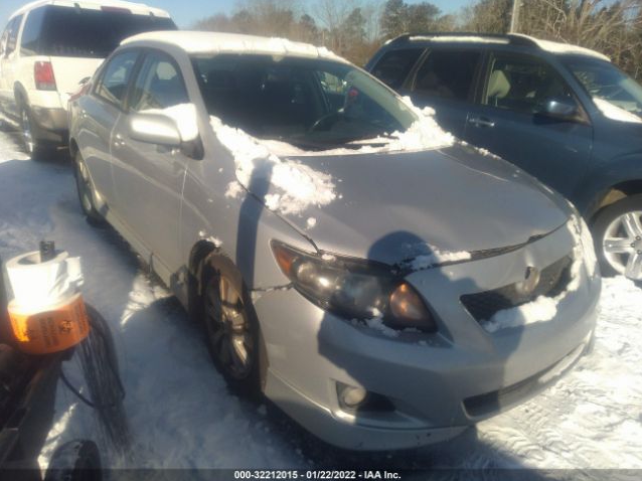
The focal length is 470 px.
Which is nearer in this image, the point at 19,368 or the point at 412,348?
the point at 19,368

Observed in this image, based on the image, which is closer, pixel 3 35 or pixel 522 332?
pixel 522 332

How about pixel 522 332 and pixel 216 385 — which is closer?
pixel 522 332

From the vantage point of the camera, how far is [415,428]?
176 centimetres

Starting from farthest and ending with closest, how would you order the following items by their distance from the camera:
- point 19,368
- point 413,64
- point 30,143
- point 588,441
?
point 30,143
point 413,64
point 588,441
point 19,368

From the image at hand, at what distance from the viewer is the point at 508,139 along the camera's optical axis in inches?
165

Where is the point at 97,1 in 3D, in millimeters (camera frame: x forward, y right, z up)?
(6281, -3021, 3224)

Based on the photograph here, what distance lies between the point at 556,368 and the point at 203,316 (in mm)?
1778

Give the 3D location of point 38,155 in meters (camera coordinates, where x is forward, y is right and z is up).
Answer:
(6.34, -3.85, 1.16)

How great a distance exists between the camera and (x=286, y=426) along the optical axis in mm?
2227

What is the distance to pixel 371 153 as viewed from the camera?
2576mm

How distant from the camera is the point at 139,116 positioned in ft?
8.04

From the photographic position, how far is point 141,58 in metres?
3.31

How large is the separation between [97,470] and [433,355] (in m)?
1.29

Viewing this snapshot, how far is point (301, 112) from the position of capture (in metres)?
2.99

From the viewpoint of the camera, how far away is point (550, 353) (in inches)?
76.9

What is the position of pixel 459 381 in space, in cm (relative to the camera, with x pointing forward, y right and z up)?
(172, 51, -52)

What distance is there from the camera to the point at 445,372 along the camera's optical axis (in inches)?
66.5

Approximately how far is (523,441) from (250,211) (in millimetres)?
1636

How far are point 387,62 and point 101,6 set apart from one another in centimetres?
387

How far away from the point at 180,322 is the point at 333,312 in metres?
1.56

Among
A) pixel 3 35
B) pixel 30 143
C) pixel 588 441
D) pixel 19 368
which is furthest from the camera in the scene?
pixel 3 35

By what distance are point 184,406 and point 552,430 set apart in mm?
1782
